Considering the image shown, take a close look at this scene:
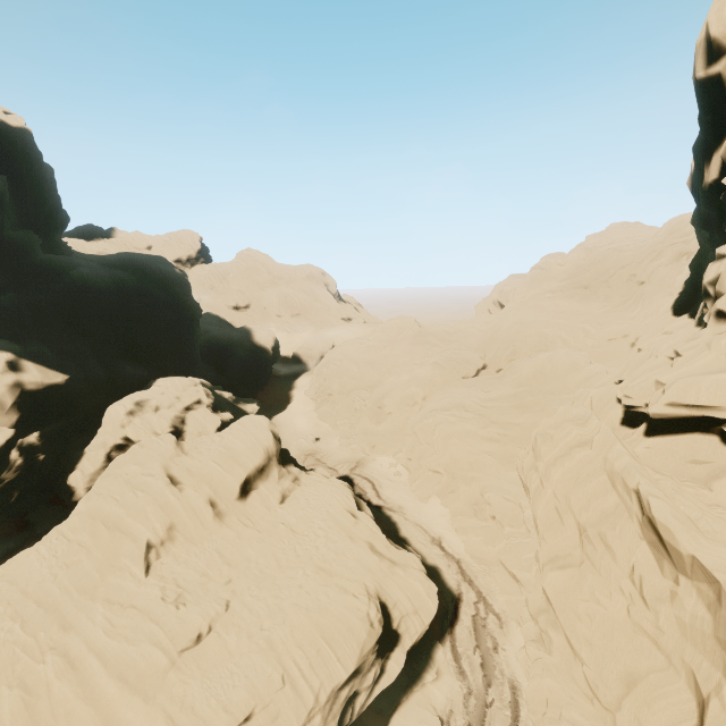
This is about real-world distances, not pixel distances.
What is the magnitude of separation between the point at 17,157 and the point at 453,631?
71.1 meters

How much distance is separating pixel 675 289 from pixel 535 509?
112ft

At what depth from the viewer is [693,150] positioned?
520 inches

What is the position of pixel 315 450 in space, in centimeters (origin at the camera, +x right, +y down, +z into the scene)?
(-646, 1206, 4978)

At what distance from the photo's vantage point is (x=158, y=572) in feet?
64.5

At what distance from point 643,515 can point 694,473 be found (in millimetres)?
2861

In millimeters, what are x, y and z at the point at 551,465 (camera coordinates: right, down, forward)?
(8138, 4423, 15641)

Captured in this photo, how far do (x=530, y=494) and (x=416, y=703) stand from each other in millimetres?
14981

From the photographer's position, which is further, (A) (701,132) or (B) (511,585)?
(B) (511,585)

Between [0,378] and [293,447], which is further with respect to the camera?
[293,447]

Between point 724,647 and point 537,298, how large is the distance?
43.5m

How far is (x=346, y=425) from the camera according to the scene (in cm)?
5278

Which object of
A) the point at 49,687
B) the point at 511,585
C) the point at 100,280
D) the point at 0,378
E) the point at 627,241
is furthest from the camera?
the point at 100,280

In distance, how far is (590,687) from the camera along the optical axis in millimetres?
13297

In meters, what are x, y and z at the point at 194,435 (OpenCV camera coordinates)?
(-19.23, 8.22, 41.44)

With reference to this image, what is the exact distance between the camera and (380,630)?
19.1 meters

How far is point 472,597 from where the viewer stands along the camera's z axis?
26500mm

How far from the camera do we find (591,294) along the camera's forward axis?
43.7 m

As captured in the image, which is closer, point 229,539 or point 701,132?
point 701,132

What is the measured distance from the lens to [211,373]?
6412 centimetres

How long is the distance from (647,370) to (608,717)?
12.3m

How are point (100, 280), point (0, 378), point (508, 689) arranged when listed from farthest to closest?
point (100, 280) > point (0, 378) > point (508, 689)

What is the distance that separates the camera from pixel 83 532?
2219 centimetres
